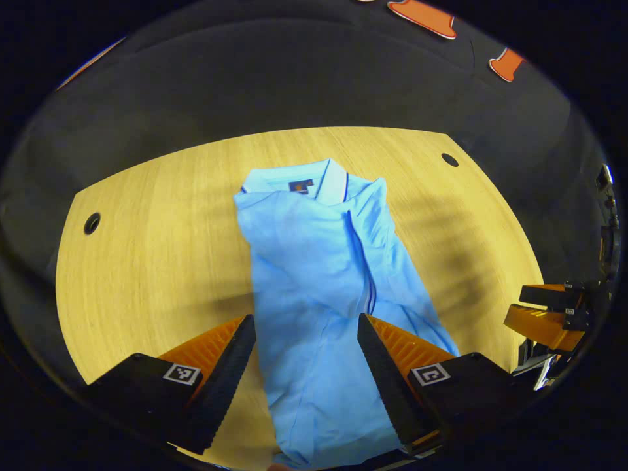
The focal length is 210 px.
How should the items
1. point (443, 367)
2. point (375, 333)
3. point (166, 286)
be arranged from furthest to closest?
point (166, 286), point (375, 333), point (443, 367)

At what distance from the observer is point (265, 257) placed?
0.789ft

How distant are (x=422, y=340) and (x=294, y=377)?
15.2 cm

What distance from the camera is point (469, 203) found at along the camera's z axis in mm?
331

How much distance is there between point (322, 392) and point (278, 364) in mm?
63

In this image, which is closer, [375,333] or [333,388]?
[375,333]

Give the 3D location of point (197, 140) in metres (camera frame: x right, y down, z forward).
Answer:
(-0.236, -0.222, 0.339)

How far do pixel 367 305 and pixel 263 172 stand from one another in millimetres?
260

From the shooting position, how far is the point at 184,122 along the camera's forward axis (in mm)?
289

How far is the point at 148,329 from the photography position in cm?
18.2

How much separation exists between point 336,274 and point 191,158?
35.2cm

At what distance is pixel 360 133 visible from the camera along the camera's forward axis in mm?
408

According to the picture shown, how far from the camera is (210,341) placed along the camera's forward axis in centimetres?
9.9

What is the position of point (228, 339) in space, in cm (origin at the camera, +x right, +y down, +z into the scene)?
(-5.1, 7.1, 10.5)

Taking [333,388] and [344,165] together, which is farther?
[344,165]

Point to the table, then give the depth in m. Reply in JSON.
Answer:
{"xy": [150, 248], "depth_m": 0.236}

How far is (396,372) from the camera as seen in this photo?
0.073 meters

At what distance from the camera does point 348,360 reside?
7.49 inches

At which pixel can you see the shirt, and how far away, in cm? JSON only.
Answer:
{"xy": [320, 288], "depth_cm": 22.4}
